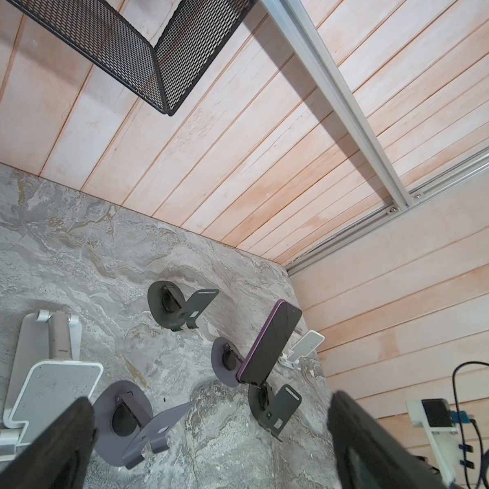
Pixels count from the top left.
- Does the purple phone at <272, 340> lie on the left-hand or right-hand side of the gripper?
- right
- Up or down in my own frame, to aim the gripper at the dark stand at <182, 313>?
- down
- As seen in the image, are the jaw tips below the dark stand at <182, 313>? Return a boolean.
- true
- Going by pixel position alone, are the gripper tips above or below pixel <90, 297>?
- below
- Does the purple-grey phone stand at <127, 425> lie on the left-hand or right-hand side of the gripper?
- left
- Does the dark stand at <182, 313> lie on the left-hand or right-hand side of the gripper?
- left
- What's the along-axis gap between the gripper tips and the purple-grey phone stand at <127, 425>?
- 15.6 cm
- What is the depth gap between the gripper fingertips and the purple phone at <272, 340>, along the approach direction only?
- 28.9 cm
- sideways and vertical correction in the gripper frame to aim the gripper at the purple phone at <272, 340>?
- 10.8 cm right, then 24.3 cm down
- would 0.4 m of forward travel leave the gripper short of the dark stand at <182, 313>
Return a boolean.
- false
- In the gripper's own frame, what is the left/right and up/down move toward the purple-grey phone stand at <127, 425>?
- 10.0 cm left, then 24.5 cm down
